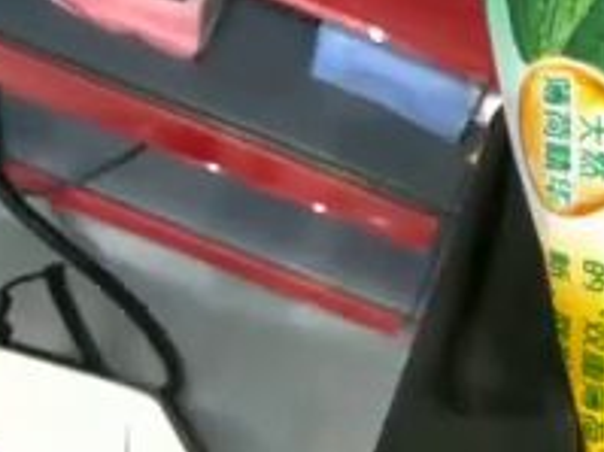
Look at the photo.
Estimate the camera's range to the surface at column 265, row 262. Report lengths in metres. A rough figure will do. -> Approximately 1.12 metres.
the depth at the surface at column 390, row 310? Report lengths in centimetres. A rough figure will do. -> Approximately 111 centimetres.
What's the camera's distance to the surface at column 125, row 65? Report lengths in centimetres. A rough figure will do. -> Approximately 74 centimetres.
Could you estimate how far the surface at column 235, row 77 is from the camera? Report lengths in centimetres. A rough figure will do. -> Approximately 74 centimetres.
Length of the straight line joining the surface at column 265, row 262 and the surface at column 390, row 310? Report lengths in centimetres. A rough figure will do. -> Approximately 14 centimetres.
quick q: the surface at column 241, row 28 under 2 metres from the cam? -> Yes.
